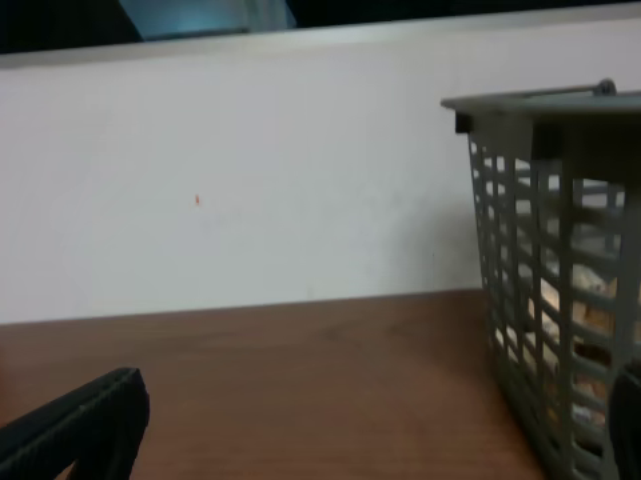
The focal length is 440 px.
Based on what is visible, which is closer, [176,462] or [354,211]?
[176,462]

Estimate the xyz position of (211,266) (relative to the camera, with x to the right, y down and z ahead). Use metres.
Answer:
(-0.156, 0.038, 0.641)

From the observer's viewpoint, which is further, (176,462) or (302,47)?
(302,47)

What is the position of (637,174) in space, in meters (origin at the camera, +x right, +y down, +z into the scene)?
(0.133, -0.028, 0.171)

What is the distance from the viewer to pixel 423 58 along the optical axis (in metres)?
0.54

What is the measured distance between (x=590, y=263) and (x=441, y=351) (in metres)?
0.31

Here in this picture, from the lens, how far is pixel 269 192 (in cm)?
60.5

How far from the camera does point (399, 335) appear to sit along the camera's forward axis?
53.4 centimetres

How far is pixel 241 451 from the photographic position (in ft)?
1.25

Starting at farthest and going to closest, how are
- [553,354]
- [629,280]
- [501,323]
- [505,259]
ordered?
[501,323] → [505,259] → [553,354] → [629,280]

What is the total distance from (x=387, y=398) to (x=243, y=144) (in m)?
0.37

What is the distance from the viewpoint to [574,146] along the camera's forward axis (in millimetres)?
185

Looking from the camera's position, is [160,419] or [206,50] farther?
[206,50]

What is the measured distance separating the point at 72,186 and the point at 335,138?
365 millimetres

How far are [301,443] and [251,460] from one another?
0.04 metres

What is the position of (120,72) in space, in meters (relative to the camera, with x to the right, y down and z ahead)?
(-0.253, -0.214, 0.569)

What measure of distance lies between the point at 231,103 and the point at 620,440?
1.845ft

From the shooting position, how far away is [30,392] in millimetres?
503

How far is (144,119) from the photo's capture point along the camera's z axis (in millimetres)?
583

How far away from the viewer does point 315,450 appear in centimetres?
37.1

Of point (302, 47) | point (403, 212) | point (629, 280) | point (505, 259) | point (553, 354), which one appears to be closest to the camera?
point (629, 280)

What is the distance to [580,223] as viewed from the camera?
0.677 ft

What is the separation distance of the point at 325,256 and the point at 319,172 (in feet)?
0.40
